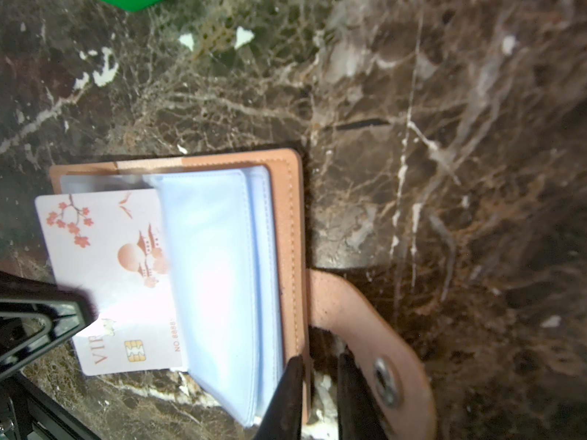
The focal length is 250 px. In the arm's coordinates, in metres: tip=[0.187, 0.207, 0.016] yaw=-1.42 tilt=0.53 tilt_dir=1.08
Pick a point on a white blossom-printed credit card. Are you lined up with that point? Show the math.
White blossom-printed credit card: pixel (108, 274)
Where the gripper would land: (321, 360)
Error right in the picture ≈ -0.100 m
Error up in the picture ≈ 0.027 m
Picture right, in the arm's axes = (cos(yaw), sin(yaw)) = (cos(-1.42), sin(-1.42)) = (0.150, -0.989)
Picture up, in the arm's axes = (-sin(yaw), cos(yaw)) = (0.989, 0.150)
Move = error right × picture right + error up × picture up = -0.100 × (0.150, -0.989) + 0.027 × (0.989, 0.150) = (0.012, 0.103) m
Target = tip + move = (0.187, 0.207) + (0.012, 0.103) = (0.199, 0.310) m
Distance to move = √(0.012² + 0.103²) = 0.104 m
Lined up (within 0.02 m)? 0.104 ≥ 0.02, so no
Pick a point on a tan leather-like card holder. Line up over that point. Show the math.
Tan leather-like card holder: pixel (284, 228)
Where the gripper would land: (321, 360)
Error right in the picture ≈ -0.010 m
Error up in the picture ≈ 0.051 m
Picture right, in the arm's axes = (cos(yaw), sin(yaw)) = (cos(-1.42), sin(-1.42)) = (0.150, -0.989)
Picture up, in the arm's axes = (-sin(yaw), cos(yaw)) = (0.989, 0.150)
Move = error right × picture right + error up × picture up = -0.010 × (0.150, -0.989) + 0.051 × (0.989, 0.150) = (0.049, 0.018) m
Target = tip + move = (0.187, 0.207) + (0.049, 0.018) = (0.236, 0.225) m
Distance to move = √(0.049² + 0.018²) = 0.052 m
Lined up before moving (within 0.02 m)? 0.052 ≥ 0.02, so no
